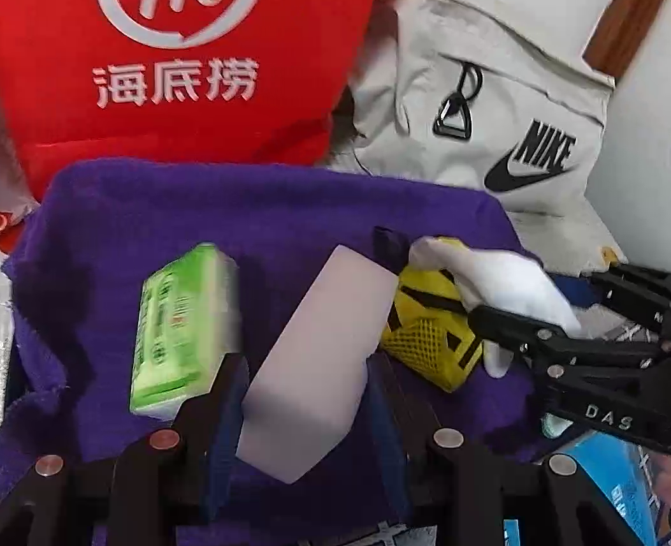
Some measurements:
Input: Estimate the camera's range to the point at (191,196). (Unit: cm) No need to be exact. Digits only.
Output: 23
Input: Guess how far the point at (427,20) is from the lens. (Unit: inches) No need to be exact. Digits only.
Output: 10
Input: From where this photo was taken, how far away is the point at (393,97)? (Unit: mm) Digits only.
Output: 284
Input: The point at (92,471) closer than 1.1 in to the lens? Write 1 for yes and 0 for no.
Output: 0
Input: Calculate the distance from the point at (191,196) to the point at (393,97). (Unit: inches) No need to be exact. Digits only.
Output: 7
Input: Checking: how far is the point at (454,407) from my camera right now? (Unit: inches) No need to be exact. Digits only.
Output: 9
